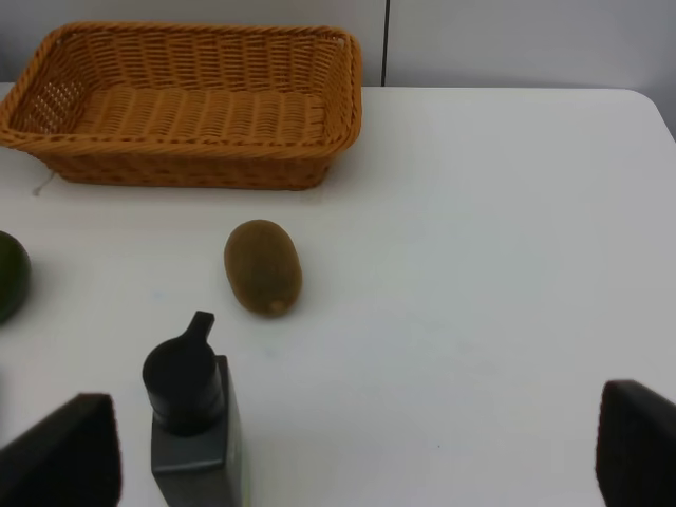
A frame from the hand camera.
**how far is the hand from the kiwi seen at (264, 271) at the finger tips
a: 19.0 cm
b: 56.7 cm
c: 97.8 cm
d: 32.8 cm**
d: 32.8 cm

